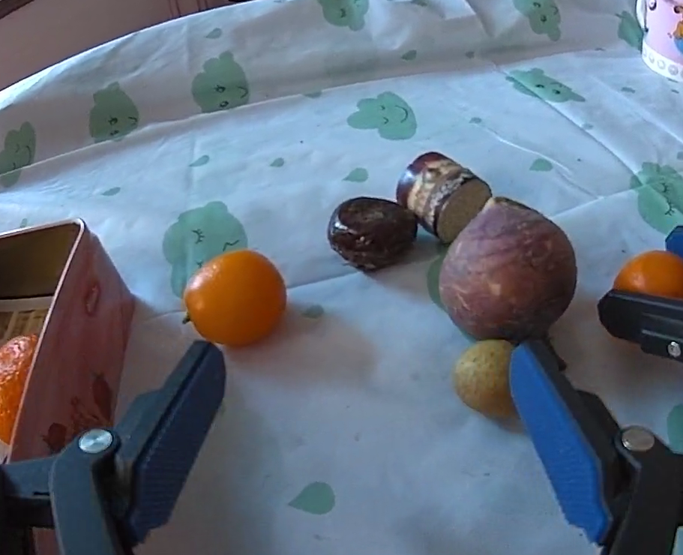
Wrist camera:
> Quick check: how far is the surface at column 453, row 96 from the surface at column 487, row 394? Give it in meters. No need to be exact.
Approximately 0.24 meters.
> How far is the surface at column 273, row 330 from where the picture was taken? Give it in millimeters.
Approximately 182 millimeters.
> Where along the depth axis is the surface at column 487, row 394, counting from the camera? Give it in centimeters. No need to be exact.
Approximately 13 centimeters.
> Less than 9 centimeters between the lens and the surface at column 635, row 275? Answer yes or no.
No.
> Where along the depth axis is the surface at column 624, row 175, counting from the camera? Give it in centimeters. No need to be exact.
Approximately 21 centimeters.
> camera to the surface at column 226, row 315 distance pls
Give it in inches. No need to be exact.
Approximately 6 inches.
